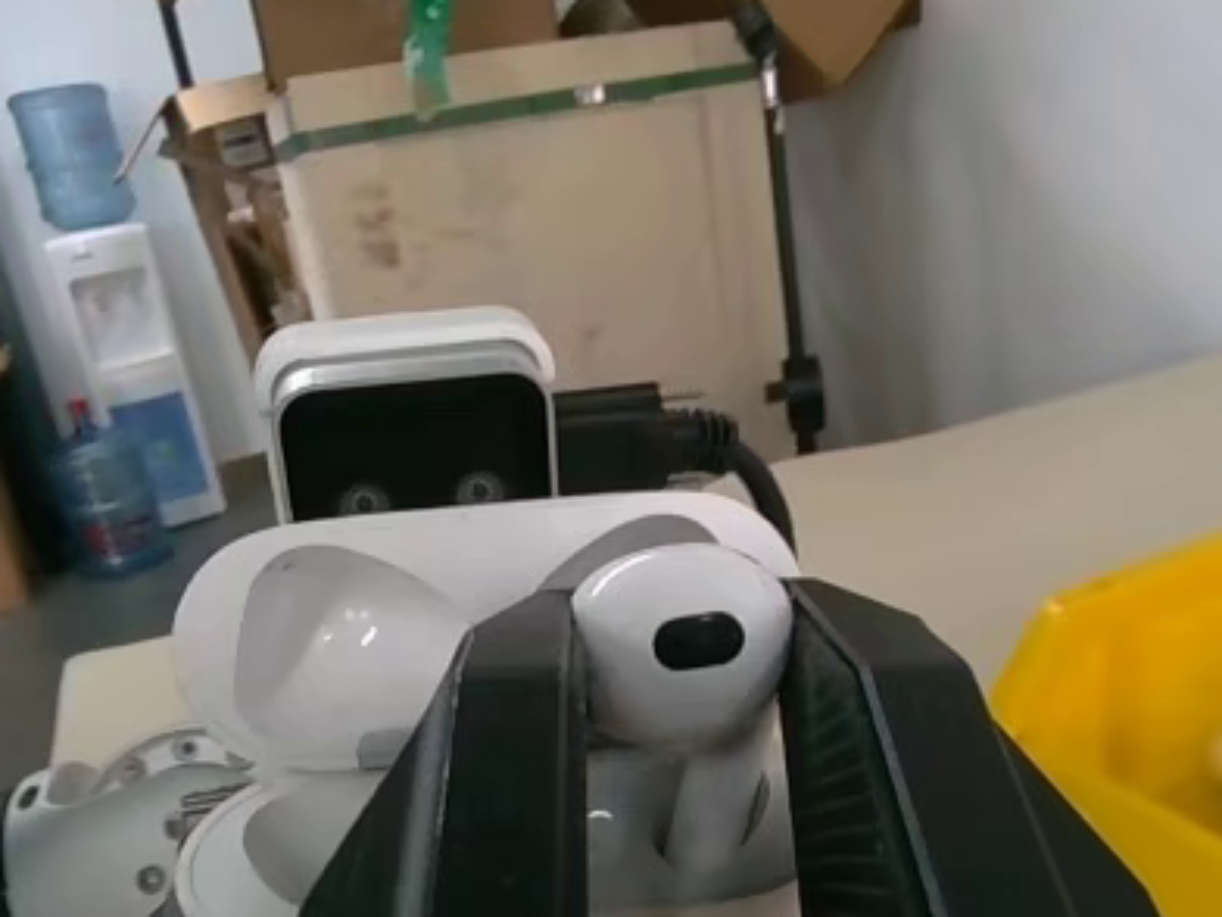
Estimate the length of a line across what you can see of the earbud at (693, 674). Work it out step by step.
Physical size: about 2.6 cm
Edge pixels: (670, 548), (728, 858)
Apparent size = sqrt((728 - 670)^2 + (858 - 548)^2) = 315 px
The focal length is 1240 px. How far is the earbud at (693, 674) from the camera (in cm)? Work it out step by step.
Depth = focal length * physical size / apparent size = 1240 * 2.6 / 315 = 10.2 cm
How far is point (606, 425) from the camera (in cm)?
20.1
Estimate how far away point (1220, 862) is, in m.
0.31
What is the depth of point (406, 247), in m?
1.03
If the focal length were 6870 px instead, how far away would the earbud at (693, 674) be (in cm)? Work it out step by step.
Depth = focal length * physical size / apparent size = 6870 * 2.6 / 315 = 56.7 cm
